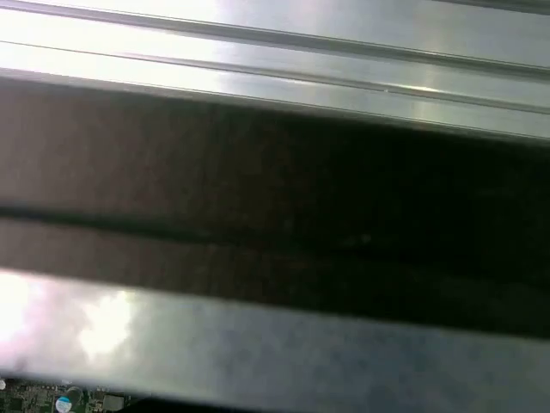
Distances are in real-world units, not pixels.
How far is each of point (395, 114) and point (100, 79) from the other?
0.174 metres

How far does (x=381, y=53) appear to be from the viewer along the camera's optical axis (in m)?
0.194

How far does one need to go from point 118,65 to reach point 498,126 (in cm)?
22.4

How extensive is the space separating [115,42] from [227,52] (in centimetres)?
6.5

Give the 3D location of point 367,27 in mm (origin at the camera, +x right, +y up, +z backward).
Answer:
(53, 104, -192)

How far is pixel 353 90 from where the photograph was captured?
0.646ft

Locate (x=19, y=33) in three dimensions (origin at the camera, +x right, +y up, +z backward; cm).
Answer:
(-14.6, 10.1, -19.3)

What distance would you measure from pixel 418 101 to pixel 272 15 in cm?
9.7

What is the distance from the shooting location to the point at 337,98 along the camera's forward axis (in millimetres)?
198

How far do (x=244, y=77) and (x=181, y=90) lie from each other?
3.7 cm

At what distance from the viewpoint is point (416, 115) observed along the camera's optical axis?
0.649ft

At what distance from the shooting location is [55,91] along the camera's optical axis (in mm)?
196

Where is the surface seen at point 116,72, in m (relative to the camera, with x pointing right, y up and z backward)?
(-0.091, 0.080, -0.196)

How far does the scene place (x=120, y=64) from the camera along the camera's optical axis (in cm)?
19.6

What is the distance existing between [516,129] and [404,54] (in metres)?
0.079

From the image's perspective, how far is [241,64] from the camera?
19.6cm

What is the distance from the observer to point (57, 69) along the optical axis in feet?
0.641

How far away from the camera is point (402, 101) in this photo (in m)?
0.197
